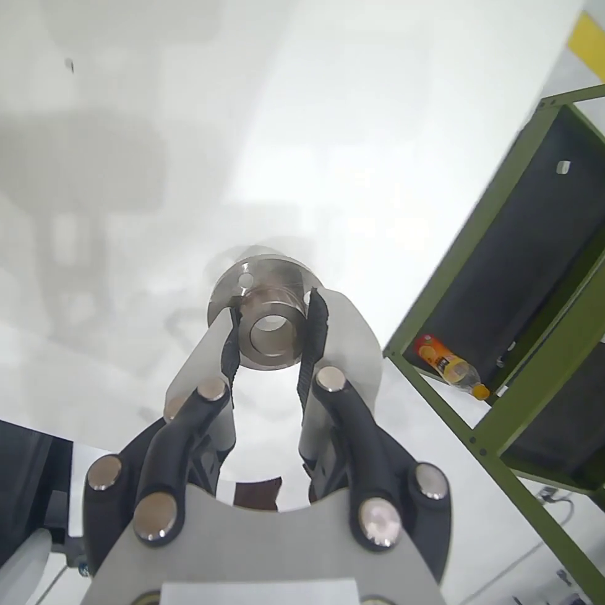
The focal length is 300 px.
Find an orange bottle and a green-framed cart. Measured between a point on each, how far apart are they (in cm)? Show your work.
Orange bottle: pixel (451, 364), depth: about 66.1 cm
Green-framed cart: pixel (539, 299), depth: about 74.3 cm
Difference in the image plane: about 33.5 cm
Depth difference = 74.3 - 66.1 = 8.2 cm
Straight-line distance = sqrt(difference in the image plane^2 + depth difference^2) = sqrt(33.5^2 + 8.2^2) = 34.5 cm
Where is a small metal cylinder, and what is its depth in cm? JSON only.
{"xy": [261, 351], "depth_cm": 11.9}
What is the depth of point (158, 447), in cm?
6.9
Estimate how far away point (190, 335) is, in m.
0.161
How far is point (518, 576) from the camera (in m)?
1.587
